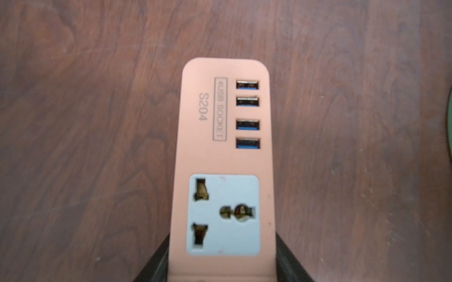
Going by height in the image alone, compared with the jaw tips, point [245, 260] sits lower.
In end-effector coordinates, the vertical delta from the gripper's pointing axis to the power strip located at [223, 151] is 1.9 inches up.
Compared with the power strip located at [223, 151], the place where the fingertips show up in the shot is lower.
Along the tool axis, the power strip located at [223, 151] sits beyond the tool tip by 0.3 inches.
